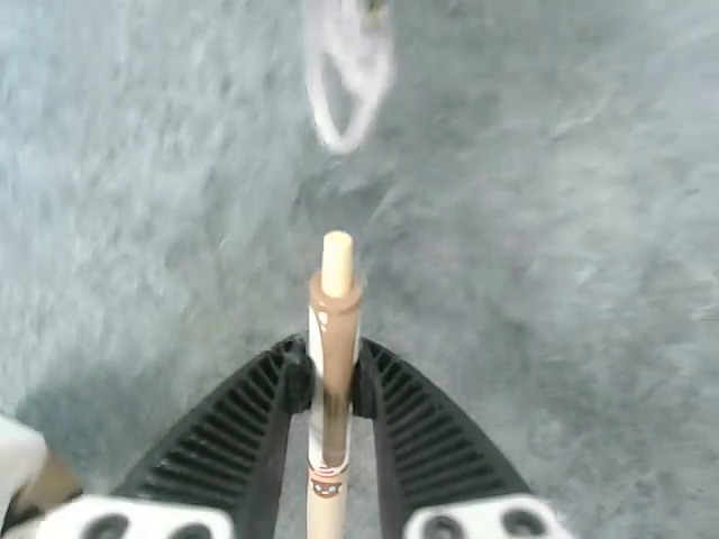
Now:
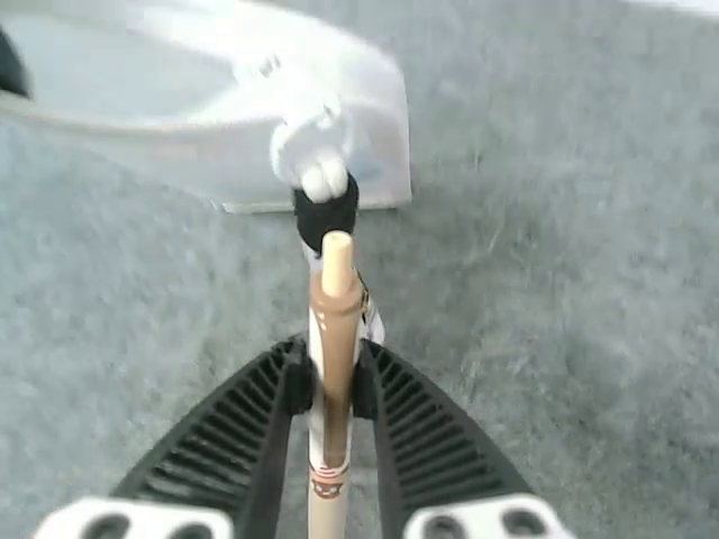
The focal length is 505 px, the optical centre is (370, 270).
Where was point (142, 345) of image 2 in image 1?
[139, 149]
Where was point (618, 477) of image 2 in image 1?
[662, 399]
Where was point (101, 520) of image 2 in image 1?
on the gripper
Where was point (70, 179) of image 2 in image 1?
out of view
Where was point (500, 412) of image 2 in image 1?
[551, 309]
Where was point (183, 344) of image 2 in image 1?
[190, 157]
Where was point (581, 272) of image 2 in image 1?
[685, 164]
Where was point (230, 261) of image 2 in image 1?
[254, 61]
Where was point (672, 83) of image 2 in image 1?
out of view
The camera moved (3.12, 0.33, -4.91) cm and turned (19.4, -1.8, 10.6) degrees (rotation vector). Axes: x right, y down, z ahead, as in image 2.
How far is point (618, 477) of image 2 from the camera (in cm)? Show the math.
In image 1: (662, 399)
Lens distortion: small
With the camera's turn undone = (662, 399) rotated by (-19.4, 1.8, -10.6) degrees = (767, 539)
Parallax in x = 767 - 618 = 149 px
Pixels from centre = 767 - 370 = 397 px
Depth = (focal length * move right - pixels from centre * move ahead) / parallax = (505 * 3.12 - 397 * (-4.91)) / 149 = (1575.6 - (-1949.27)) / 149 = 3524.87 / 149 = 23.7 cm
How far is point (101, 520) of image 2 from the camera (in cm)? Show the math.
In image 1: it moves with the camera, so can't triangulate
Estimated depth ≈ 7.4 cm
